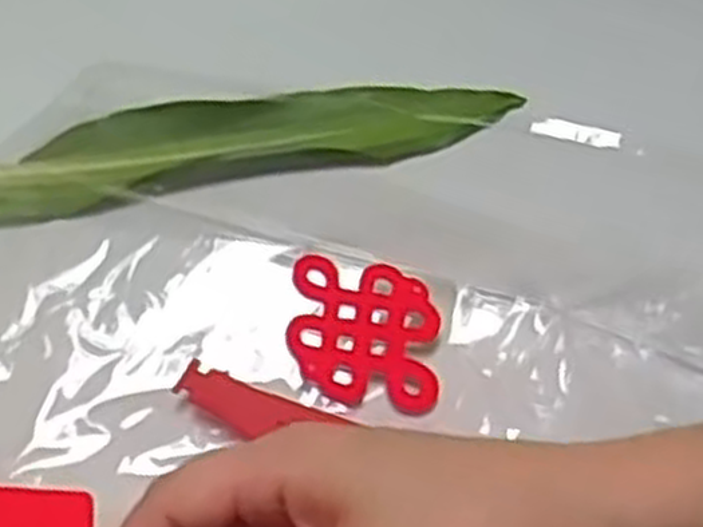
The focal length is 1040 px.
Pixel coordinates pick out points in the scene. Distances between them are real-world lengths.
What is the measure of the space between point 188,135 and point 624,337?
0.23m

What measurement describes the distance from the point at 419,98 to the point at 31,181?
0.20 metres

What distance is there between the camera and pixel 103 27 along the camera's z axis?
0.76m

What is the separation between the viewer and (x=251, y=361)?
1.455ft

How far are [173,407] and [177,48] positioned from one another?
40.0cm

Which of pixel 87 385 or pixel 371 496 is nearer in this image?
pixel 371 496

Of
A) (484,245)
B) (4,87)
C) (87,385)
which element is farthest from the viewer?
(4,87)

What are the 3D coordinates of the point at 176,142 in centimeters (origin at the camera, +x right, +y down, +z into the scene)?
(-8.8, -6.1, 51.8)

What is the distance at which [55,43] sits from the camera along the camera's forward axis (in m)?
0.78

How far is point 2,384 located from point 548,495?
28.5 centimetres

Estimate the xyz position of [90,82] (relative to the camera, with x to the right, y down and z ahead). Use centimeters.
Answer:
(-13.9, -9.7, 55.2)

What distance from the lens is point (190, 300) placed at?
0.47 metres

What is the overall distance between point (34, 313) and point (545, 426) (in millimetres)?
232

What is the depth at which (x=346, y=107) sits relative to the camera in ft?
1.73

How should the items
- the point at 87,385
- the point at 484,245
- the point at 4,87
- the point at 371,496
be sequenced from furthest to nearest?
the point at 4,87
the point at 484,245
the point at 87,385
the point at 371,496

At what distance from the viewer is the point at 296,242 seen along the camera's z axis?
19.01 inches

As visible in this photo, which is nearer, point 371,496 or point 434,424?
point 371,496

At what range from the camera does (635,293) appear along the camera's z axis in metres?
0.45

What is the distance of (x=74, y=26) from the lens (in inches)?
30.02

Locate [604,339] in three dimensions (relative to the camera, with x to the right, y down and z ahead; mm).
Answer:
(110, 33, 453)

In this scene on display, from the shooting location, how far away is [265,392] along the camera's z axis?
0.43m

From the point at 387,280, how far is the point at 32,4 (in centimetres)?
43.3

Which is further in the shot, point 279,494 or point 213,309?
point 213,309
